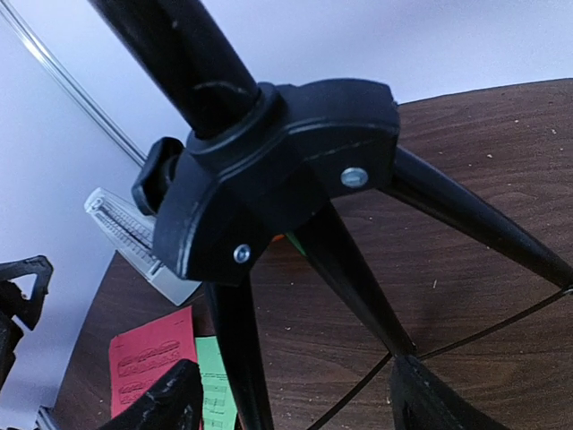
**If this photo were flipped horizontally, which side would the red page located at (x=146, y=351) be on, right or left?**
Right.

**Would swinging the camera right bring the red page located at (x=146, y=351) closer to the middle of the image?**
No.

